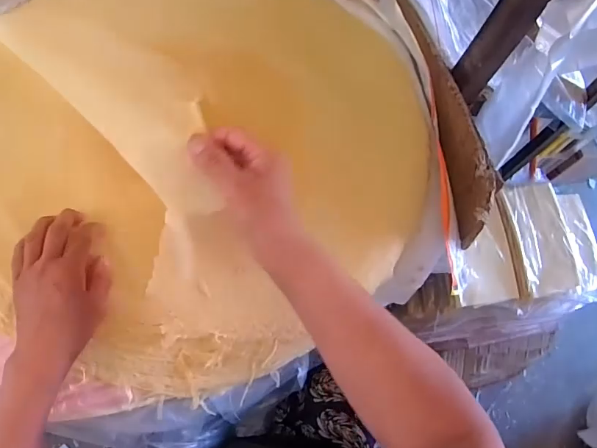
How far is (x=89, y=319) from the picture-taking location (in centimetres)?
33.5

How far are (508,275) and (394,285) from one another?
13.46 inches

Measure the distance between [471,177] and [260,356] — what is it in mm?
316

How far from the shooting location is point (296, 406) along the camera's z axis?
1.659 ft

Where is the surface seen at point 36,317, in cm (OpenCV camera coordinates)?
(-20.2, 7.2, 30.4)

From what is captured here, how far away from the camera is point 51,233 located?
35.1cm

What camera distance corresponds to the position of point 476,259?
716mm

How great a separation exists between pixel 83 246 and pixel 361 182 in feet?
0.917

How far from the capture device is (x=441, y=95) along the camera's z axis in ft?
1.789

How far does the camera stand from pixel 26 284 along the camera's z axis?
32.2 cm

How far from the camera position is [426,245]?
53.5 centimetres

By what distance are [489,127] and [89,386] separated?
1.893 ft

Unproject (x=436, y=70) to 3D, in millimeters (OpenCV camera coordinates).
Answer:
(188, -196, 549)

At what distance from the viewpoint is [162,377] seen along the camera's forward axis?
1.275 feet

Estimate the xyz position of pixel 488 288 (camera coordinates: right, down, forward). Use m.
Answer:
(0.323, 0.095, 0.708)

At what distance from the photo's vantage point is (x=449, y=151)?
0.552 m
